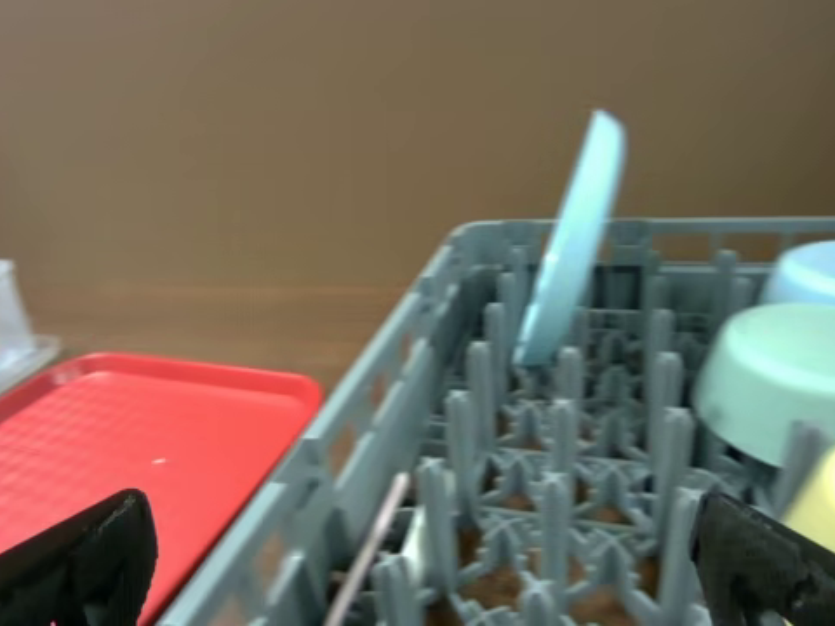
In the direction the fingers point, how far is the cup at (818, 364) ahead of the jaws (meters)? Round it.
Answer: I'd say 0.17 meters.
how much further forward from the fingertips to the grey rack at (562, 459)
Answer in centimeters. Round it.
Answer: Approx. 16 centimeters.
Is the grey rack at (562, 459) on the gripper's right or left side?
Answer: That's right.
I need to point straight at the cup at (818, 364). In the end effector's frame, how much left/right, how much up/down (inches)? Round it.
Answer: Go 8 inches right and 3 inches down.
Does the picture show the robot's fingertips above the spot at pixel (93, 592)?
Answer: Yes.
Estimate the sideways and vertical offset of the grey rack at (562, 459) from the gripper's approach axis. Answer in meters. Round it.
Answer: It's 0.07 meters right and 0.12 meters down.
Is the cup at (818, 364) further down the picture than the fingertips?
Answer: No.
